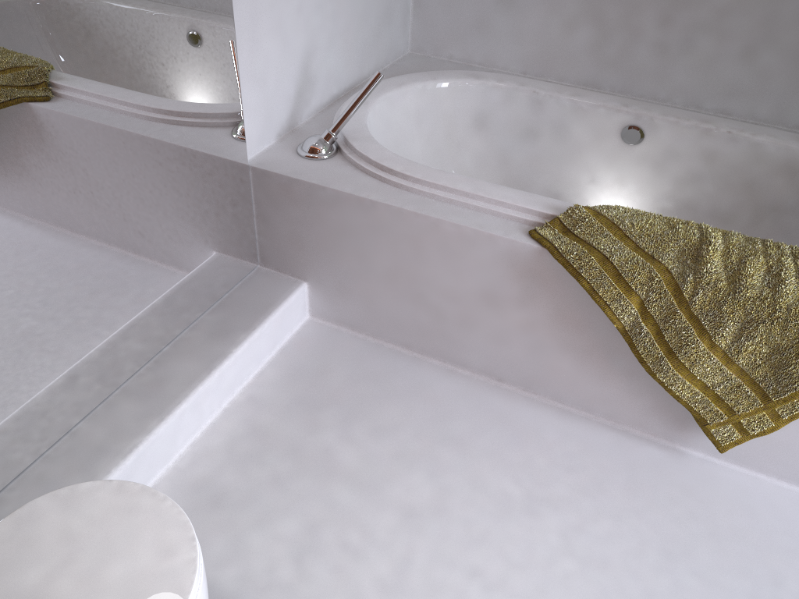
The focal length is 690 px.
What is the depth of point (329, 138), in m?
1.828
